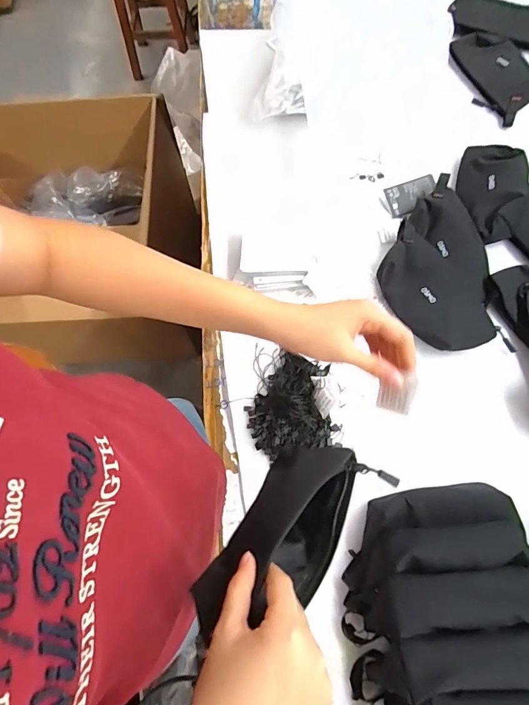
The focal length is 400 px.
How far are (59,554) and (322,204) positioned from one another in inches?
24.93

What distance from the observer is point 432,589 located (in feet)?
1.361

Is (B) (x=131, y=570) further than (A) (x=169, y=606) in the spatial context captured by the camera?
No

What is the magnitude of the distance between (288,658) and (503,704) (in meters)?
0.293

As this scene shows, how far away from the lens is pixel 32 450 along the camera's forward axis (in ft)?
0.628

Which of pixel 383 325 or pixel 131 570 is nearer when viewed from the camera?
pixel 131 570

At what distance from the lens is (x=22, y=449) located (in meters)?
0.188

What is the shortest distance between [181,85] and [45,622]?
1.389 m

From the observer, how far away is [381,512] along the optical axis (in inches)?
18.25

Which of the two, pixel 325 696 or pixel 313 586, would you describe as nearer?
pixel 325 696

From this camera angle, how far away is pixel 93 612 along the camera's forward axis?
0.238 metres

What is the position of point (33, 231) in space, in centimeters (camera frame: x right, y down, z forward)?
(-17.7, -9.3, 31.0)

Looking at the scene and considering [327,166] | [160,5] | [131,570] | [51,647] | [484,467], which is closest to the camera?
[51,647]

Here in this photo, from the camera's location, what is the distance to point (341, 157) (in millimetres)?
705

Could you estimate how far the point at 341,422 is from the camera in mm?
546

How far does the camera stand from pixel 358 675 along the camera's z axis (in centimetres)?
43.8

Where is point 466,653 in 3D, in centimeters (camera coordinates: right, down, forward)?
(19.3, 28.8, 38.6)

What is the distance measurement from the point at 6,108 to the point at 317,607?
1.318m

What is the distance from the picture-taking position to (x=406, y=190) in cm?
66.9

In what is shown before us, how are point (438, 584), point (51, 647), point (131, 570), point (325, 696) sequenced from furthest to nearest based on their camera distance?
point (438, 584), point (131, 570), point (325, 696), point (51, 647)

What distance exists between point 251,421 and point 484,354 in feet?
1.125

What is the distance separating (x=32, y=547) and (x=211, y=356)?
40.9 cm

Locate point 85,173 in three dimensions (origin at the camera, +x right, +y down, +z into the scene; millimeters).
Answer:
(-493, -493, 1111)
